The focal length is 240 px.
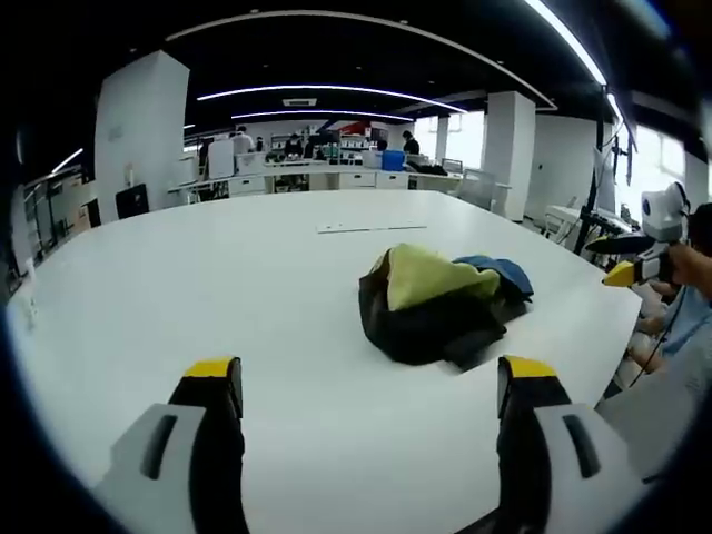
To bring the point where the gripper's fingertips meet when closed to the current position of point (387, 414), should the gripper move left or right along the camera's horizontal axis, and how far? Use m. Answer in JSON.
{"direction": "right", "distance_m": 0.021}

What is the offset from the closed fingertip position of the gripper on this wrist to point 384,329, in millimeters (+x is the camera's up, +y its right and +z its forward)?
(-17, 20, 100)

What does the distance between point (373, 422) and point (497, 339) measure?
7.14 inches

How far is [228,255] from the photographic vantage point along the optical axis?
41.9 cm

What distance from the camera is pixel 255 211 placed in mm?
711

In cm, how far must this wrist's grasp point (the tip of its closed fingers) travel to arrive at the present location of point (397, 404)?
9.5

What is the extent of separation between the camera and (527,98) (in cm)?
293.6

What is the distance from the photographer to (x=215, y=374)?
7.8cm

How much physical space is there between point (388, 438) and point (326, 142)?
640.9 cm

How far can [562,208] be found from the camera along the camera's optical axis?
71.27 inches

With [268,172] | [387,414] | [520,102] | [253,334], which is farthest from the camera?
[520,102]

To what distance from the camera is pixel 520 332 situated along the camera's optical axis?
25.5 centimetres

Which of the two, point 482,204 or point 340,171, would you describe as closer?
point 340,171

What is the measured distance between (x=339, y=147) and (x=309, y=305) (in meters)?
6.016

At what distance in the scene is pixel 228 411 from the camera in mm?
66

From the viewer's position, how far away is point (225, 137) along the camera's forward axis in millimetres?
1834

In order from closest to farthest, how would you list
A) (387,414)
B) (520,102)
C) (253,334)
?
(387,414) < (253,334) < (520,102)

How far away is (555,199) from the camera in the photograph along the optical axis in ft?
11.786

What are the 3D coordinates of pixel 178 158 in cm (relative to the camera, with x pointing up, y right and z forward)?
(130.2, -237.3, 203.7)

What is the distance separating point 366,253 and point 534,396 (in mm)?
405

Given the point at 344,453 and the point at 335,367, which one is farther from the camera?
the point at 335,367

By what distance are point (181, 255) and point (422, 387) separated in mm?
528

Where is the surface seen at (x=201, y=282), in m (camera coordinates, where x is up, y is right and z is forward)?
(-0.034, -0.277, 0.325)

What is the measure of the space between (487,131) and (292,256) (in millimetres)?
5004

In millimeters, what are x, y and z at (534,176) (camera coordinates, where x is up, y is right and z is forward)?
(1901, 3753, 3999)

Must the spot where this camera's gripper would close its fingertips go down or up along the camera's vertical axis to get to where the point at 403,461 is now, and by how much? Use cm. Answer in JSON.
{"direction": "down", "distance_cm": 9.8}

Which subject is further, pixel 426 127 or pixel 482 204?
pixel 426 127
